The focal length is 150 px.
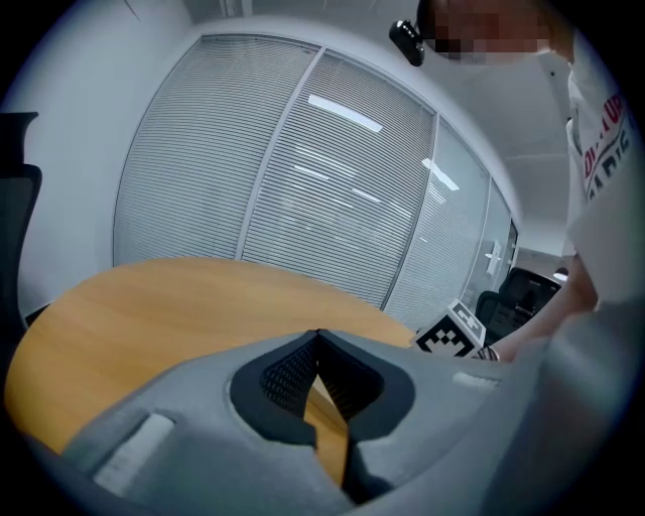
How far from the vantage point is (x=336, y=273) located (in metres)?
0.975

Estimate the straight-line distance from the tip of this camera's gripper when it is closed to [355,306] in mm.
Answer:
538

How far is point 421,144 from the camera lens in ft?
2.969

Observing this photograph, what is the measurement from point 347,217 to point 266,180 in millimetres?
517

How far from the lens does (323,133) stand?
0.767 meters

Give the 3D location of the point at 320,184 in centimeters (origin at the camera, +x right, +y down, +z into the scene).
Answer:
(-0.7, -41.7, 83.8)

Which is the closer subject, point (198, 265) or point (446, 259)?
point (198, 265)

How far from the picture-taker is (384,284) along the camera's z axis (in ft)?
3.544

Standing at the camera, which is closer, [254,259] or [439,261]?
[254,259]

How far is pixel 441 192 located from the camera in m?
1.033

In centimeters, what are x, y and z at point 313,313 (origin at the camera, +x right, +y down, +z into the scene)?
(-2.6, 18.3, 46.3)

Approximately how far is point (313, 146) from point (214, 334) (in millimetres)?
974

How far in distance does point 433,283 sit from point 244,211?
1.611 metres

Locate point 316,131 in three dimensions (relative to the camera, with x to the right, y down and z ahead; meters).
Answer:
(-0.031, -0.746, 0.757)

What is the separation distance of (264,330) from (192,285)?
0.265 meters

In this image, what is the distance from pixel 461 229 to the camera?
1171 millimetres

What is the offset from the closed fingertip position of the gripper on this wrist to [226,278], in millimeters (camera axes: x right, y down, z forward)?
(-351, 27, 379)

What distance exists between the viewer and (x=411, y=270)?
1107 mm

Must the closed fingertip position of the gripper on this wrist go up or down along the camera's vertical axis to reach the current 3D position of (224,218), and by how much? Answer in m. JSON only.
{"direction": "up", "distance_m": 0.271}

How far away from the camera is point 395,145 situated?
0.869 metres

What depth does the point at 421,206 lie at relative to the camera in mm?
1002

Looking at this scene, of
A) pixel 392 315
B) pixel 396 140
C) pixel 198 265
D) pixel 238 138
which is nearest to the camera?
pixel 198 265

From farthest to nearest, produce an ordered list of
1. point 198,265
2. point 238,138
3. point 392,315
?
point 392,315
point 238,138
point 198,265

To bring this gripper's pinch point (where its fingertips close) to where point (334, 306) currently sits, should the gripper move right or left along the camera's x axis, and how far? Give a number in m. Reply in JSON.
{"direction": "right", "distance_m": 0.037}

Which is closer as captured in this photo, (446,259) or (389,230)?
(389,230)

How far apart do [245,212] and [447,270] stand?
1753 mm

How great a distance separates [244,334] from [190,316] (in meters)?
0.127
